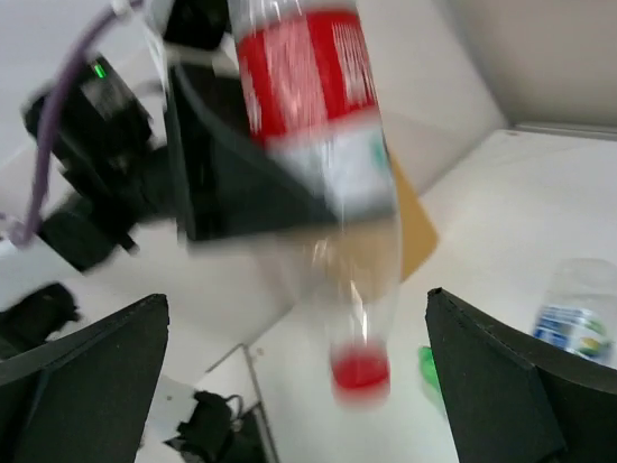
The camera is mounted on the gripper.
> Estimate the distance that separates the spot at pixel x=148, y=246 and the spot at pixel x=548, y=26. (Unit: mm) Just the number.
779
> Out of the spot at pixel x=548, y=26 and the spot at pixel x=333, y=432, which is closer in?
spot at pixel x=333, y=432
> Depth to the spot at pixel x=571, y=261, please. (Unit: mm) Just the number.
521
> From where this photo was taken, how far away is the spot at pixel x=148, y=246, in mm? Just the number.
827
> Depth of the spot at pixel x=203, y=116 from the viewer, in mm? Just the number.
218
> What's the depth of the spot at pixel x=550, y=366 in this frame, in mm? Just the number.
80
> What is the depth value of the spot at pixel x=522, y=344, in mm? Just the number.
93
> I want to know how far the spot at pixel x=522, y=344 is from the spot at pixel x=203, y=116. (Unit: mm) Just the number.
178
